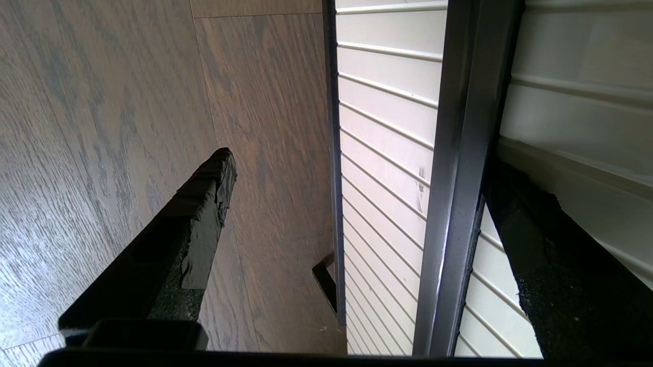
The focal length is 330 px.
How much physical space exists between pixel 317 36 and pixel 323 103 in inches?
2.80

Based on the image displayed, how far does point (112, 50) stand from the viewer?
0.284m

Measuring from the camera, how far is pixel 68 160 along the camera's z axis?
305mm

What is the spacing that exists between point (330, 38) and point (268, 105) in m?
0.135

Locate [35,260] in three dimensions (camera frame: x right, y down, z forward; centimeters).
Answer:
(-29.6, 7.6, 32.9)

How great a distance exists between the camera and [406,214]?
0.190 m

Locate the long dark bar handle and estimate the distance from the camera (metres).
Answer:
[459, 178], 0.127 metres

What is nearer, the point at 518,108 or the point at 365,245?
the point at 518,108

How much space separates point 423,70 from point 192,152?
272 millimetres

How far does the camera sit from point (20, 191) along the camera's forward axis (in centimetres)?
30.0

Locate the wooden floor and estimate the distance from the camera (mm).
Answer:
(127, 127), 313 mm

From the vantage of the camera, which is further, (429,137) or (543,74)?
(429,137)

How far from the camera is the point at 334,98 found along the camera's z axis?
0.260 meters

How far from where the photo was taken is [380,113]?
0.640 feet

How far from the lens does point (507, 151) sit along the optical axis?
0.113 m

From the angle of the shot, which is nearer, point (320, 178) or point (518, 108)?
point (518, 108)

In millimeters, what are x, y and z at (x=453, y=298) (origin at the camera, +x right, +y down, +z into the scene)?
(59, 53, 153)

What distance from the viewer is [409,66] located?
157 millimetres

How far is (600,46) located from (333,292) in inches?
15.78
